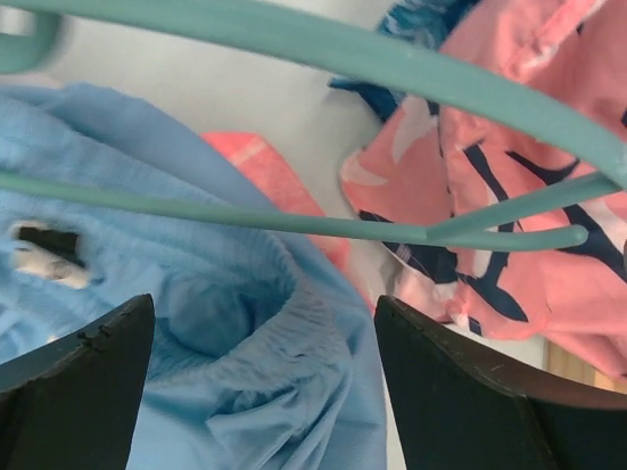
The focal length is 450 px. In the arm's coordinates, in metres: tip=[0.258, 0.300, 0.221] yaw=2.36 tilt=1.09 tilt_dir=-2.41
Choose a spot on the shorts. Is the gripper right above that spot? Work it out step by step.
Shorts: at (241, 377)
Where the gripper would land: (249, 318)
Error right in the image: about -0.005 m
Error up in the image: about -0.026 m
Image right, in the arm's axes = (cos(yaw), sin(yaw)) = (cos(2.36), sin(2.36)) = (-0.710, 0.704)
Image up, in the arm's axes = (-sin(yaw), cos(yaw)) = (-0.704, -0.710)
Move = error right * image right + error up * image up = -0.005 * (-0.710, 0.704) + (-0.026) * (-0.704, -0.710) = (0.022, 0.015) m
Target = tip + move = (0.258, 0.300) + (0.022, 0.015) = (0.280, 0.315) m
Distance to move = sqrt(0.022^2 + 0.015^2) = 0.027 m
Lined up (within 0.02 m)? 0.027 >= 0.02, so no
